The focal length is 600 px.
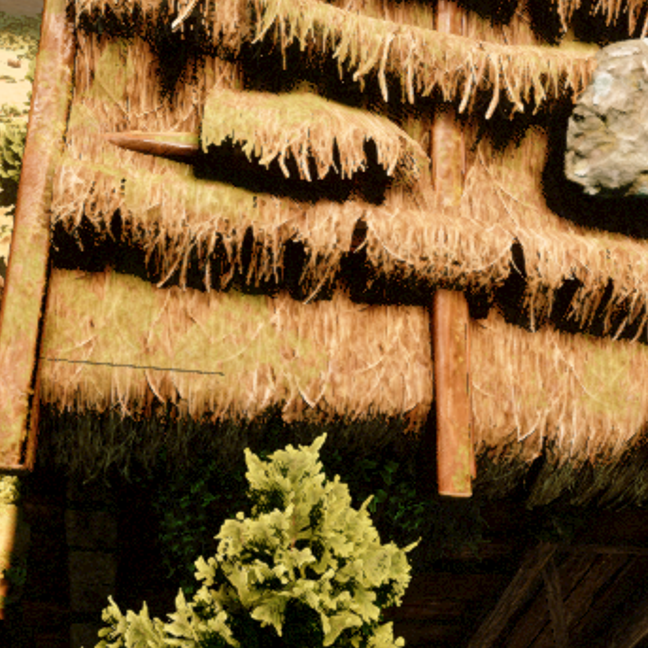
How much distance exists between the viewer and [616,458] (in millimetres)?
3468

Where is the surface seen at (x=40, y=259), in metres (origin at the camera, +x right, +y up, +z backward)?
(-1.30, 0.28, -2.73)

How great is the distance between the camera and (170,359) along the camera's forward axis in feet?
9.32

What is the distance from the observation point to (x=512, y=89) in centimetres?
365

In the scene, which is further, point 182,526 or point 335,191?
point 182,526

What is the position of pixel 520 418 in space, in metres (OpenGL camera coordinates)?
(1.03, -0.53, -3.26)

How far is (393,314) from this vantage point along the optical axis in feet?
10.6

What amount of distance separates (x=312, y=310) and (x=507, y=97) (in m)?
1.68

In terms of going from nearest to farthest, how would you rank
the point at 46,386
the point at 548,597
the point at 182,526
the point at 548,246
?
the point at 46,386
the point at 548,246
the point at 182,526
the point at 548,597

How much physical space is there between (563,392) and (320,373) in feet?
4.52

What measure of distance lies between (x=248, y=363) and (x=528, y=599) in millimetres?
3634

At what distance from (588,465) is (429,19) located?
2683 mm

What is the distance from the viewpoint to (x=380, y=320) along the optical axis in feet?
10.5

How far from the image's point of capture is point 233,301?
3.04m

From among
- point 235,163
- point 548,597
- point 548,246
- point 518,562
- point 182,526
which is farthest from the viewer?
point 548,597

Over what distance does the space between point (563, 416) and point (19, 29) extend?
25.3 metres

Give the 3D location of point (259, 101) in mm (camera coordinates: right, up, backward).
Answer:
(-339, 1084, -3247)

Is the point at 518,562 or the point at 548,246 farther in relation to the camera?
the point at 518,562

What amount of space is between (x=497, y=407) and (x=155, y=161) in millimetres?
2132

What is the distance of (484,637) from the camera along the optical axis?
191 inches

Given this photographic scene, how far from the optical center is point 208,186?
9.85ft

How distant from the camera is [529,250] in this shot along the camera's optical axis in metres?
3.37

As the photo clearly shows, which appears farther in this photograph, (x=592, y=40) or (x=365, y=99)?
(x=592, y=40)
